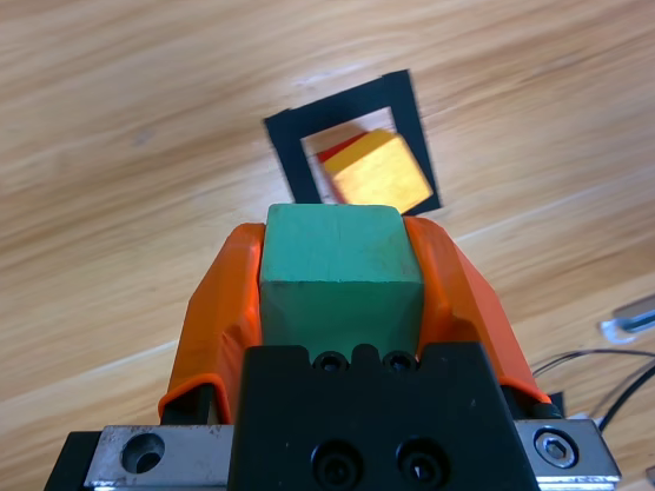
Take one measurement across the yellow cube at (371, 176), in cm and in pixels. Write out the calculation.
True size: about 4.4 cm
Edge pixels: (338, 195), (413, 155)
Size in pixels = sqrt((413 - 338)^2 + (195 - 155)^2) = 85 px
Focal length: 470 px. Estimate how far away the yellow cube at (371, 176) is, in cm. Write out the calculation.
Depth = focal length * true size / size in pixels = 470 * 4.4 / 85 = 24.3 cm
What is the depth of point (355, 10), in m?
0.292
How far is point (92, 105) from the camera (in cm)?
28.9
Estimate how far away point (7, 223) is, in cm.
30.3
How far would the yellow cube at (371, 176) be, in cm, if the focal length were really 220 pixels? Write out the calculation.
Depth = focal length * true size / size in pixels = 220 * 4.4 / 85 = 11.4 cm
